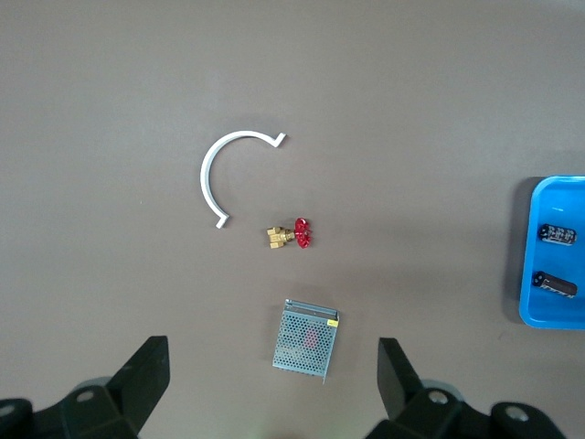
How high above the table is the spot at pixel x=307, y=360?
2.7 centimeters.
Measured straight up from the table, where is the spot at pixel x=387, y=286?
0.0 centimeters.
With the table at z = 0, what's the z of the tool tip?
47.8 centimeters.
